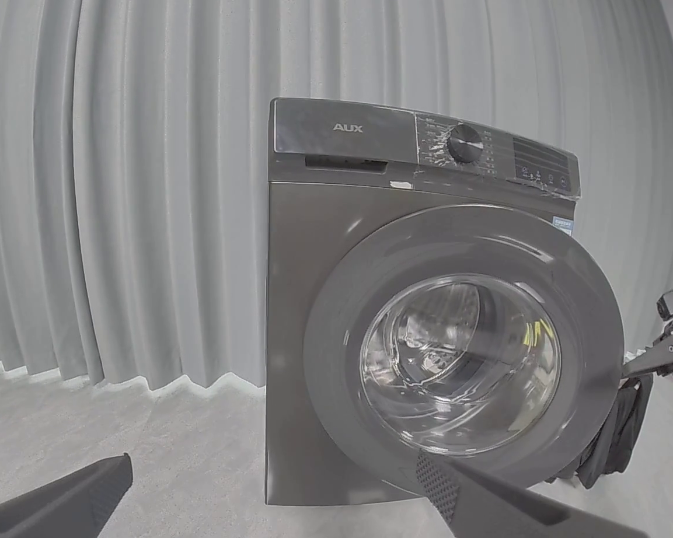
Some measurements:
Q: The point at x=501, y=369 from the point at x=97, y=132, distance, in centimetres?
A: approx. 127.7 cm
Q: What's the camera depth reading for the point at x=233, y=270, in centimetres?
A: approx. 96.2 cm
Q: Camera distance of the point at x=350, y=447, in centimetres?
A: approx. 53.8 cm
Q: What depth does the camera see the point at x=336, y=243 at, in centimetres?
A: approx. 46.8 cm
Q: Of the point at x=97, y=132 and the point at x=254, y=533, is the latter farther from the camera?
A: nope
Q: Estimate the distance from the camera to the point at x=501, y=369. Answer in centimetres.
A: approx. 59.6 cm
